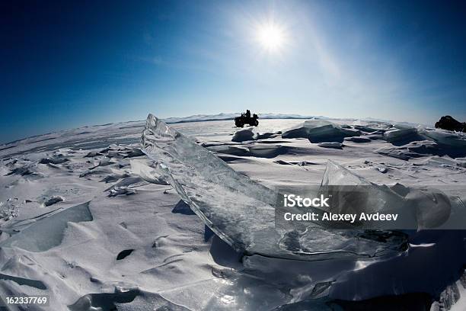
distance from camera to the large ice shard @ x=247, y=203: 114.9 cm.
